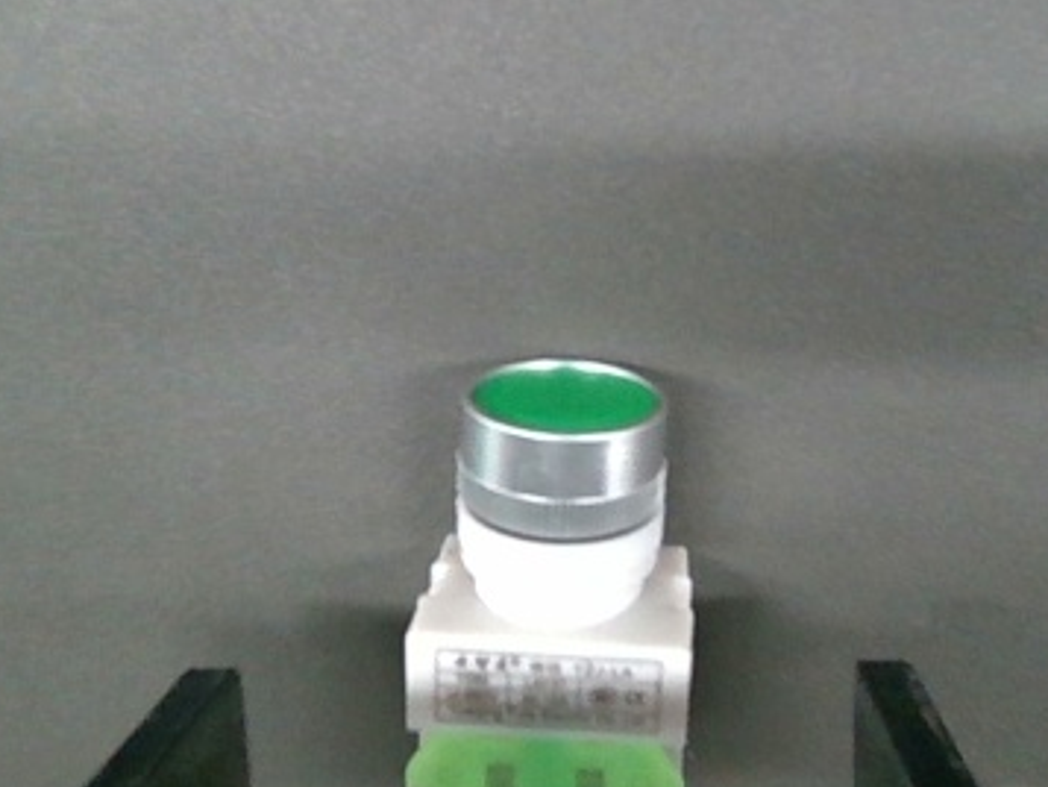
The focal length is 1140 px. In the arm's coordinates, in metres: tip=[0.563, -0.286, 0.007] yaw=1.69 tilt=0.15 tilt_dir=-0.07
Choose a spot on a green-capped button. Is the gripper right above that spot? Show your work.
Green-capped button: at (547, 618)
Going straight down, the gripper lands at: (553, 748)
Error right in the image ≈ 0.001 m
Error up in the image ≈ 0.026 m
Image right, in the arm's axes = (cos(yaw), sin(yaw)) = (cos(1.69), sin(1.69)) = (-0.119, 0.993)
Image up, in the arm's axes = (-sin(yaw), cos(yaw)) = (-0.993, -0.119)
Move = error right × image right + error up × image up = 0.001 × (-0.119, 0.993) + 0.026 × (-0.993, -0.119) = (-0.026, -0.002) m
Goal = tip + move = (0.563, -0.286) + (-0.026, -0.002) = (0.537, -0.288) m
Distance to move = √((-0.026)² + (-0.002)²) = 0.026 m
Lined up (within 0.02 m)? 0.026 ≥ 0.02, so no
